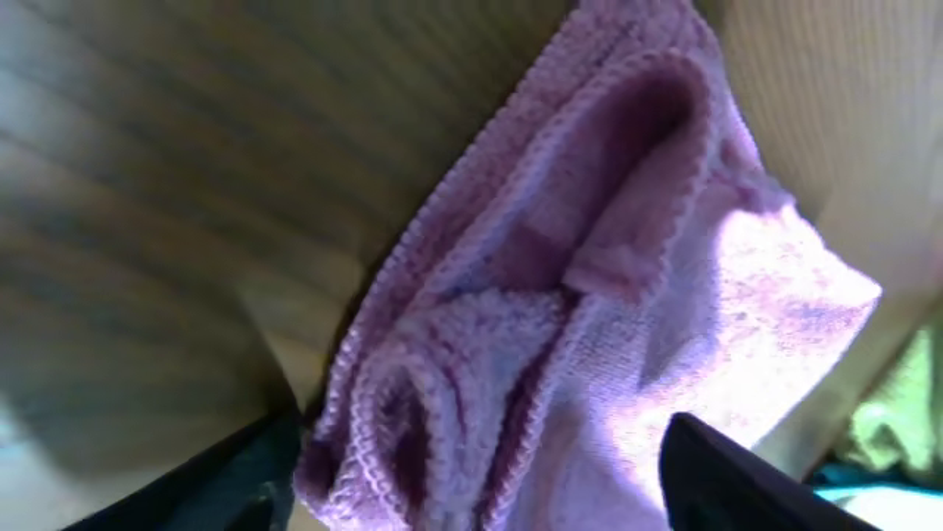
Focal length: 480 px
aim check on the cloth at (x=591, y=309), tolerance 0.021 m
No.
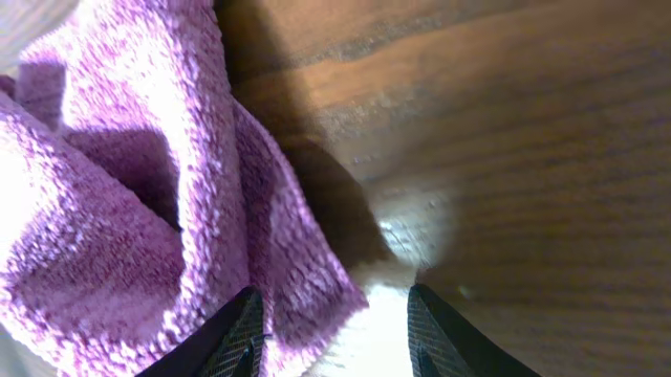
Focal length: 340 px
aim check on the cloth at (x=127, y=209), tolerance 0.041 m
No.
